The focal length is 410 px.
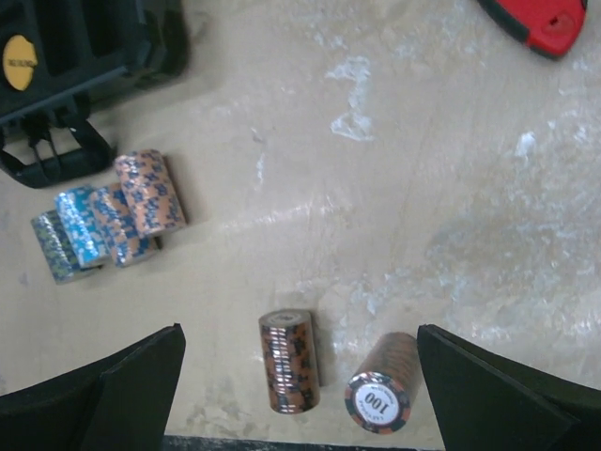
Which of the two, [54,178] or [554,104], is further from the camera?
[54,178]

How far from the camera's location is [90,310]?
42.8 cm

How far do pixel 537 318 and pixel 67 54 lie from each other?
41.6cm

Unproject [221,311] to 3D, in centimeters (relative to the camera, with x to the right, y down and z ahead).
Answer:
(-7.0, 7.6, 36.1)

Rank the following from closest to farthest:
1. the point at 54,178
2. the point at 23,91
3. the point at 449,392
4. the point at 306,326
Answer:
the point at 449,392, the point at 306,326, the point at 23,91, the point at 54,178

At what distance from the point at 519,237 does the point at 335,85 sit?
164 millimetres

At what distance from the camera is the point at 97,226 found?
14.57 inches

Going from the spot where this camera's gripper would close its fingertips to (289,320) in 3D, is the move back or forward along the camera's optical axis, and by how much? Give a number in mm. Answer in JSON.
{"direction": "forward", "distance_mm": 159}

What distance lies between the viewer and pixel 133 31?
299 millimetres

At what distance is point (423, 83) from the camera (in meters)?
0.272

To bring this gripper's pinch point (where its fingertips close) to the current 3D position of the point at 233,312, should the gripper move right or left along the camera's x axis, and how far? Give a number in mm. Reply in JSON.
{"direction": "left", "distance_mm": 58}

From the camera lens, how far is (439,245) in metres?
0.280

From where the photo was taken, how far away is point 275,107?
31.7 centimetres

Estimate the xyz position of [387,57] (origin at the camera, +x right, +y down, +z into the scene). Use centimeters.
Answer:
(6.0, -11.5, 27.9)

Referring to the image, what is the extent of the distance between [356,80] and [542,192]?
0.472 feet

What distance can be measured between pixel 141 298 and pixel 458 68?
33.8 cm

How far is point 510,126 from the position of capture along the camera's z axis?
25.4 centimetres

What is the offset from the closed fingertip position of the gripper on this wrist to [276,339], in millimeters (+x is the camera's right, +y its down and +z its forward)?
(-17, 45, 150)

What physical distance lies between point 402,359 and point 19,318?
455mm

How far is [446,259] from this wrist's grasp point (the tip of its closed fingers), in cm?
16.7

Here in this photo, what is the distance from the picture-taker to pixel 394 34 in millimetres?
276

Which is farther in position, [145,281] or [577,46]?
[145,281]

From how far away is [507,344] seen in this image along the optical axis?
0.881 ft

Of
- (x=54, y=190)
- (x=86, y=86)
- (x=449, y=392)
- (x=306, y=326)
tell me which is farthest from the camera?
(x=54, y=190)

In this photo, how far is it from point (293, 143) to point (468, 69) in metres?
0.131

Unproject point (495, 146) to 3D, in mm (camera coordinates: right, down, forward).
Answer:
(125, -51, 259)
